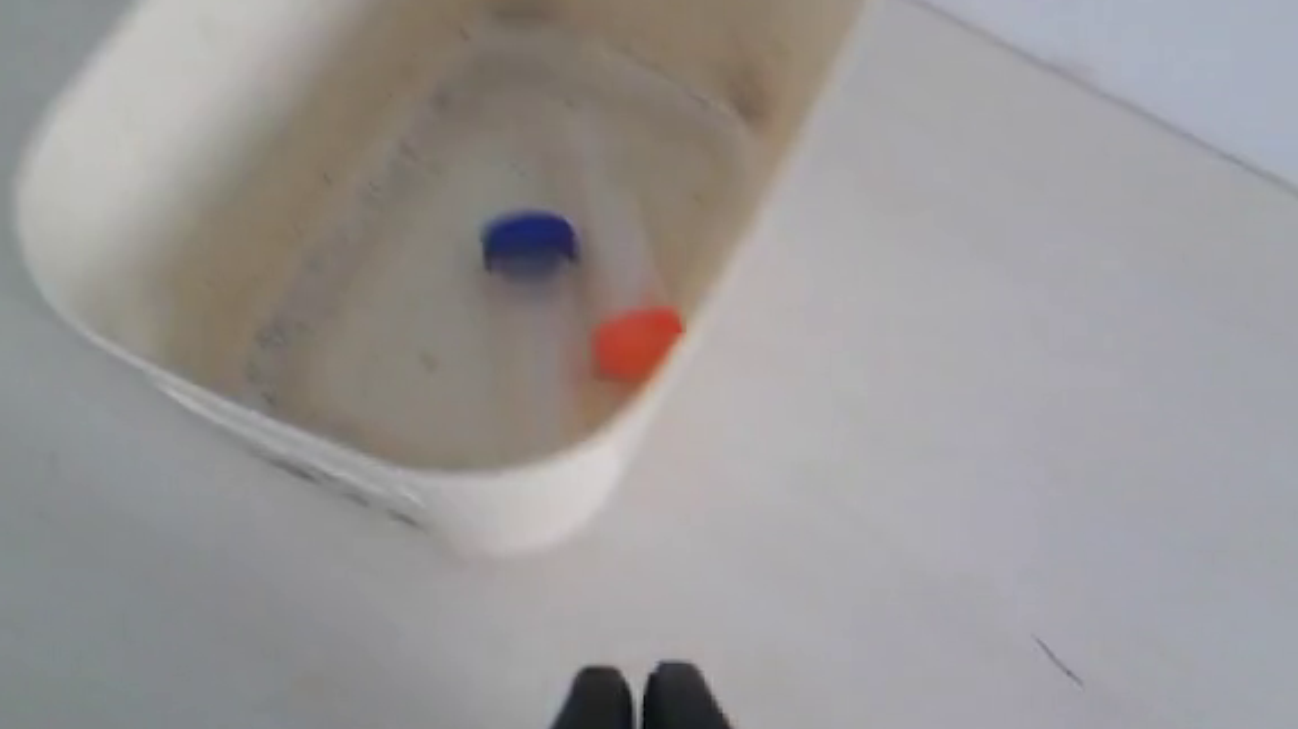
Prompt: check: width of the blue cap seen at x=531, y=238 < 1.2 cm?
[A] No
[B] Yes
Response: A

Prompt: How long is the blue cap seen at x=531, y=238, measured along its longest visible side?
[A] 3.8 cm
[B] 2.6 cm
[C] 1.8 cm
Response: A

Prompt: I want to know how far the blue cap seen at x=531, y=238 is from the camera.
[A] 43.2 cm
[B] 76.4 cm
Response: A

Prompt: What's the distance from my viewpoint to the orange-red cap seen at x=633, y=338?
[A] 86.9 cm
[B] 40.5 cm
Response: B

